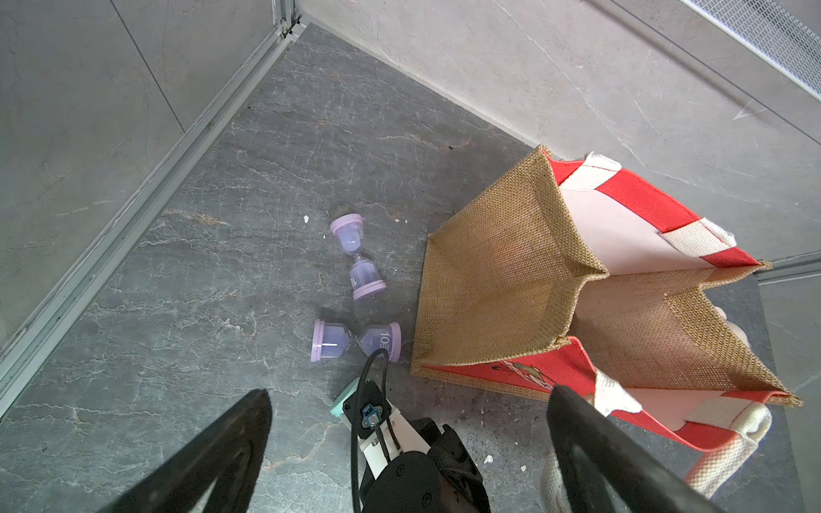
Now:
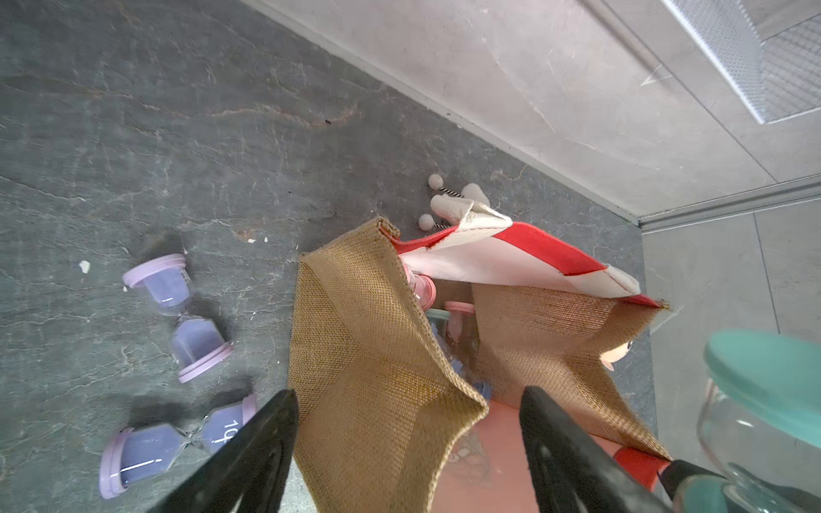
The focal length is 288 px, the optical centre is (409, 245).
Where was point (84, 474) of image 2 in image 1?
[291, 348]
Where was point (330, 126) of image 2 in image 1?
[452, 151]
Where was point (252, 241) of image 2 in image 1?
[397, 221]
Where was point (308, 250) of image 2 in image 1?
[436, 229]
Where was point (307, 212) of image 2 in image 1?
[433, 207]
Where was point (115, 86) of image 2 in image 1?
[331, 119]
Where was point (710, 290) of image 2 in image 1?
out of view
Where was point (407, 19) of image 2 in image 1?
[516, 77]
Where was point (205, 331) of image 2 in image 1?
[371, 268]
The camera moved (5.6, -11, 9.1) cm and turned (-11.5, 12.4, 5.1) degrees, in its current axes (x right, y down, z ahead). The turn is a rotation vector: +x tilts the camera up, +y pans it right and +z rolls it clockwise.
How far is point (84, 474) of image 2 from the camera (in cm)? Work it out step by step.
Same point in image 1: (291, 348)
Lens distortion: small, but non-square pixels can throw off triangulation
Depth: about 23.2 cm
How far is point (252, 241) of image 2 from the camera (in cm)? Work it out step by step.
Same point in image 1: (397, 221)
Lens distortion: small
With the camera's turn undone = (397, 221) rotated by (11.5, -12.4, -5.1) degrees = (326, 163)
Parallax in y = 163 - 241 = -78 px
Pixels from centre = 163 - 245 = -82 px
Depth = (focal length * move down - pixels from centre * move ahead) / parallax = (288 * (-11) - (-82) * 9.1) / (-78) = (-3168 - (-746.2)) / (-78) = -2421.8 / (-78) = 31.0 cm
